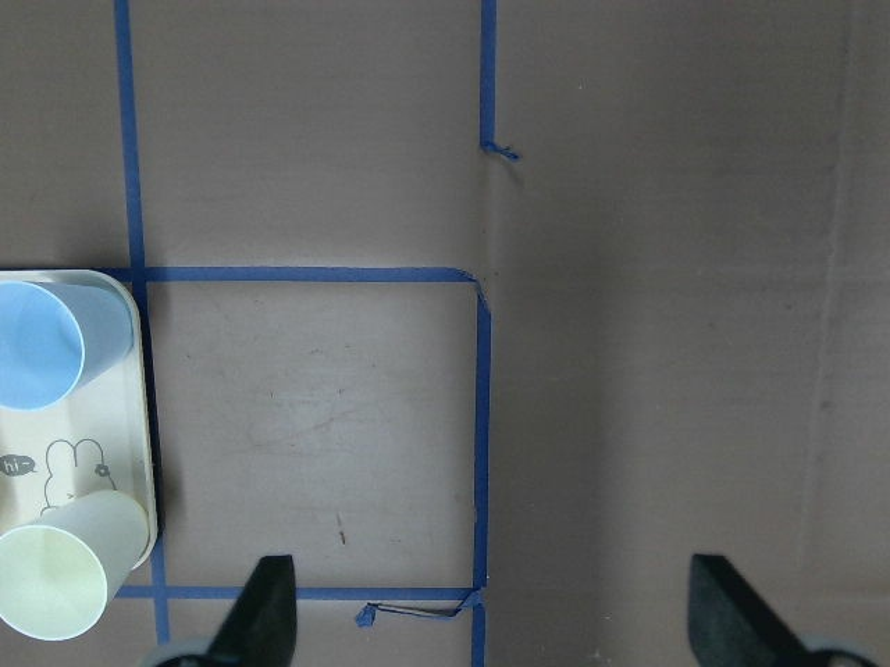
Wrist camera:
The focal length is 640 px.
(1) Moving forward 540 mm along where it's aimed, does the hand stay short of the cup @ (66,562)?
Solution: No.
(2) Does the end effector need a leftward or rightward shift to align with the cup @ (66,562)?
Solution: Left.
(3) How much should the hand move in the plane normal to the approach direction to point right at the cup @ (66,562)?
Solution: Left: 284 mm, down: 134 mm.
